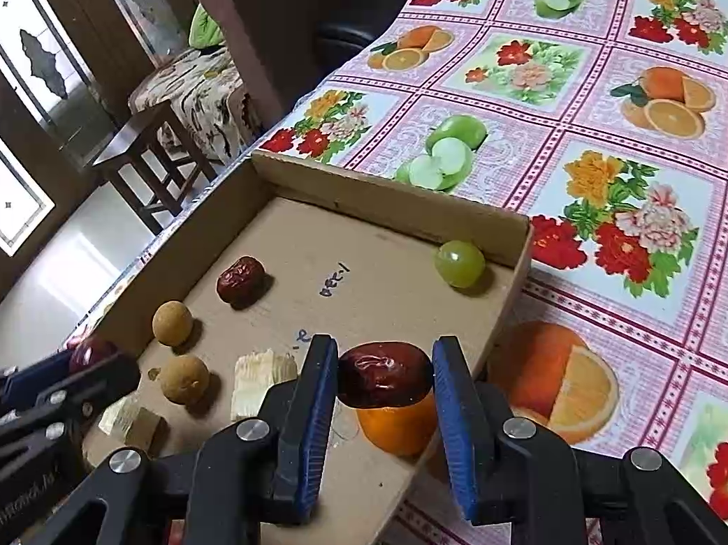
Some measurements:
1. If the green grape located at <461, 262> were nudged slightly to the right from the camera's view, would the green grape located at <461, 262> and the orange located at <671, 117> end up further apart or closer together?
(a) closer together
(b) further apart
a
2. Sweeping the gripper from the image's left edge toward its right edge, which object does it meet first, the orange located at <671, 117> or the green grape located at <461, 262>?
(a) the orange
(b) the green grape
b
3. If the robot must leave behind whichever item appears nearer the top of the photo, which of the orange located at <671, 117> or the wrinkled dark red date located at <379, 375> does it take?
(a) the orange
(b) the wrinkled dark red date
b
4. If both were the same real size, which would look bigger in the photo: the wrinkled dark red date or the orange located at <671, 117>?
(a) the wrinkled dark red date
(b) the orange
a
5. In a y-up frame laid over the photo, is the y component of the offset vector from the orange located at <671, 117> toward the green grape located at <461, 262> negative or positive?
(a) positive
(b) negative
b
